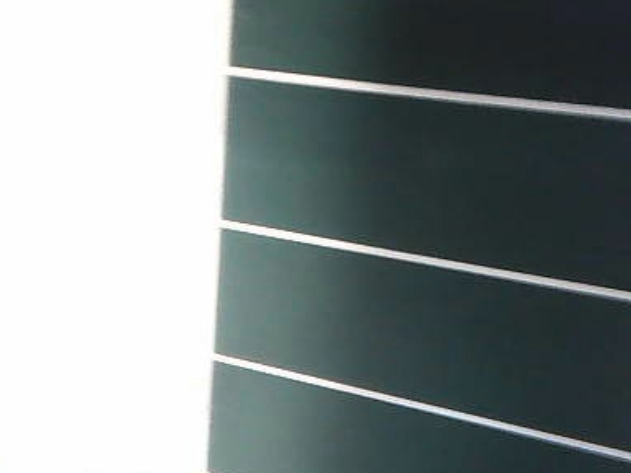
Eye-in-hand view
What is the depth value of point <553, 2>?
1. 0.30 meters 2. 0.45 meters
1
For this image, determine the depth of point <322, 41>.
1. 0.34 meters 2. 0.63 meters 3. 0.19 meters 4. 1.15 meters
1
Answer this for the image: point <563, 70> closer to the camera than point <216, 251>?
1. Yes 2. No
1
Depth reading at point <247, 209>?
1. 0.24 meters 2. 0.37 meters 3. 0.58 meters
2
